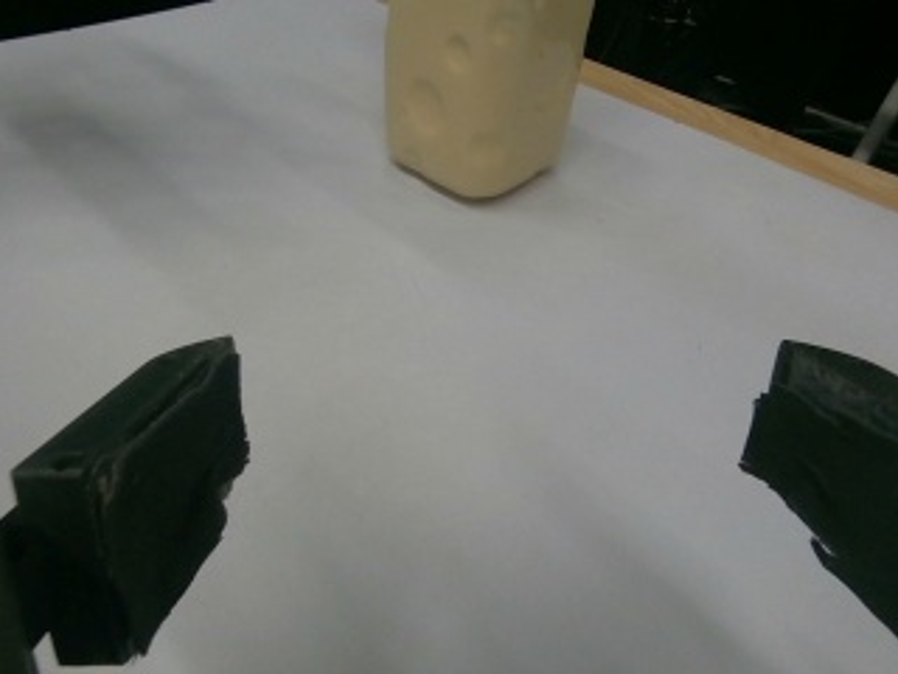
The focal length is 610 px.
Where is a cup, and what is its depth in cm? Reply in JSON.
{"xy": [486, 88], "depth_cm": 28.2}
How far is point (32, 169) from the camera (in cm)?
33.2
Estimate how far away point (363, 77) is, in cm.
44.3
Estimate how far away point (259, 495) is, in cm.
20.1
